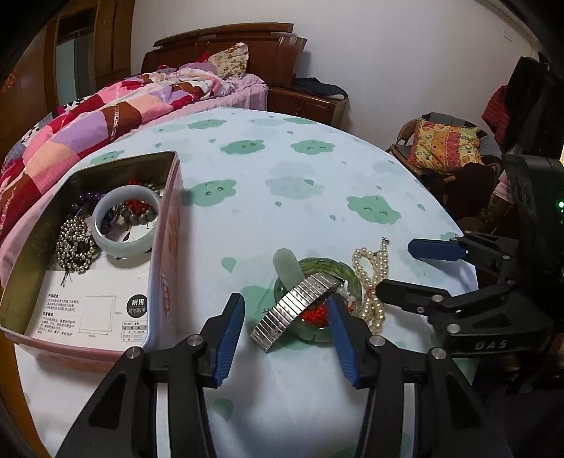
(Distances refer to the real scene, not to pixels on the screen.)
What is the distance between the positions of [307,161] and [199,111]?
96.1cm

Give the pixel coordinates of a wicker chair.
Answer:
(406, 131)

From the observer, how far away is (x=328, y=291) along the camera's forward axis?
0.428 feet

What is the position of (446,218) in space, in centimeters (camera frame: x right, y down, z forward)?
(21.8, -3.4, 23.2)

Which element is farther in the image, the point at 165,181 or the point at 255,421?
the point at 165,181

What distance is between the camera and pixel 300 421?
90 mm

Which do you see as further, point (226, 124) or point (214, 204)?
point (226, 124)

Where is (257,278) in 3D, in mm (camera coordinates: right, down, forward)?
(-19, 26, 155)

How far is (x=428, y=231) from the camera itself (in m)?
0.210

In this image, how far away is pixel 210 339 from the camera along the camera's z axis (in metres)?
0.078

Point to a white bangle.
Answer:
[105,239]

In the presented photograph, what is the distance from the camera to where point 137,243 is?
136 millimetres

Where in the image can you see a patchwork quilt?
(87, 123)

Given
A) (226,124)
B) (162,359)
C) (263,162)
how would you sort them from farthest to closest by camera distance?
(226,124)
(263,162)
(162,359)

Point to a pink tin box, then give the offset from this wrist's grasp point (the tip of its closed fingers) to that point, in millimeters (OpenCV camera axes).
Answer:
(169, 239), offset (-79, -37, 4)

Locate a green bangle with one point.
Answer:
(328, 264)

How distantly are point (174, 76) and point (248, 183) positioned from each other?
1.494 metres

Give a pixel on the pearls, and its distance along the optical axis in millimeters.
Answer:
(373, 278), 164 millimeters

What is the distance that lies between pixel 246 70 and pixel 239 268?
72.76 inches

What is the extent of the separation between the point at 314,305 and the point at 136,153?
0.322 meters

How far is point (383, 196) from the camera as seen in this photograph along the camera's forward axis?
245 mm

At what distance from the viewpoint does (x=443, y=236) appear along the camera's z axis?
207mm

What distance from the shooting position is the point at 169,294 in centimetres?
11.5
